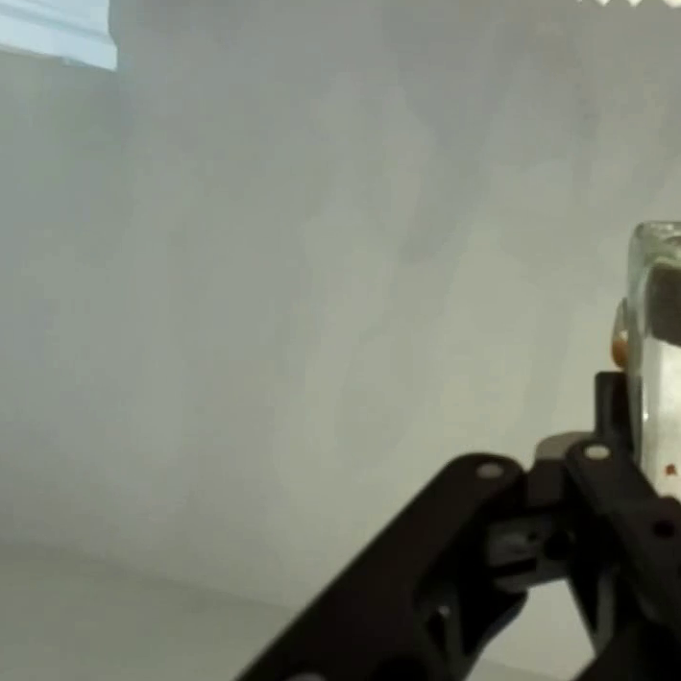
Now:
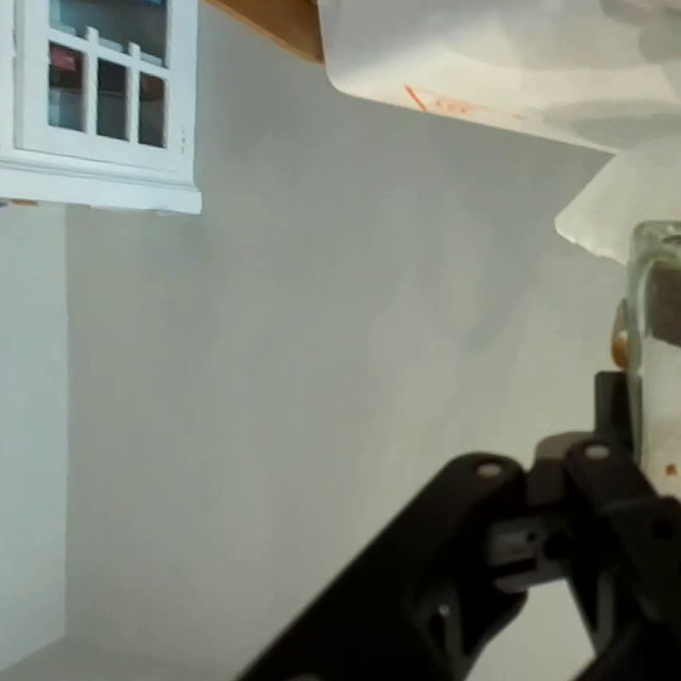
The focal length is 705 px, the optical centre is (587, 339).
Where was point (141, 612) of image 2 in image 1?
[39, 501]
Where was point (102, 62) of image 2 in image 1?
out of view
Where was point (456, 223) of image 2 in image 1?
[404, 111]
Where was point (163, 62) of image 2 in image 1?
out of view
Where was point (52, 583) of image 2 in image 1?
out of view
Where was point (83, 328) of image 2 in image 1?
out of view
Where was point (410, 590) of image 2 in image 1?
on the gripper
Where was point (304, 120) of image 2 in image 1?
out of view
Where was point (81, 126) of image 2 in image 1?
out of view
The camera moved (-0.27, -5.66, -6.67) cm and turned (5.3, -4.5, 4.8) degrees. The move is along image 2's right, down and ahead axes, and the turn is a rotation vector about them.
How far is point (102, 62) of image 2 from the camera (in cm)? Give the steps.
In image 1: out of view, so can't triangulate
Depth by eye ~ 169.8 cm
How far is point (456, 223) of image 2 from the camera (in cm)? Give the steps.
In image 1: (404, 111)
Lens distortion: small
Without the rotation = (404, 111) rotated by (-5.3, 4.5, -4.8) degrees = (451, 197)
Parallax in y = 197 - 223 = -26 px
Pixels from centre = 197 - 339 = -142 px
Depth = (focal length * move down - pixels from centre * move ahead) / parallax = (705 * (-5.66) - (-142) * (-6.67)) / (-26) = (-3990.3 - 947.14) / (-26) = -4937.44 / (-26) = 189.9 cm
